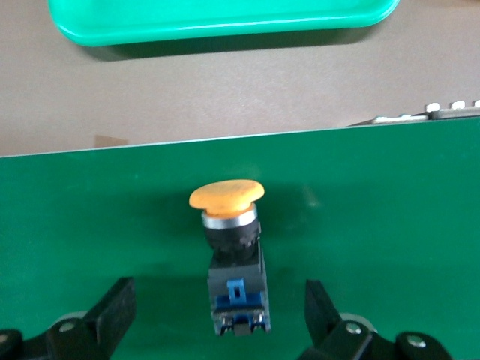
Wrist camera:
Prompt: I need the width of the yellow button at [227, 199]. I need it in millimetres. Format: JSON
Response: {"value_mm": 36}

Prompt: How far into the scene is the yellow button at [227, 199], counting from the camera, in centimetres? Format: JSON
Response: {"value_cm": 14.7}

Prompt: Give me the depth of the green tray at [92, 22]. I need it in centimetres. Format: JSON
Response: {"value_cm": 22.5}

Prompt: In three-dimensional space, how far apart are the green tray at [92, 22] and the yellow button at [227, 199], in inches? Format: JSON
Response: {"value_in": 7.4}

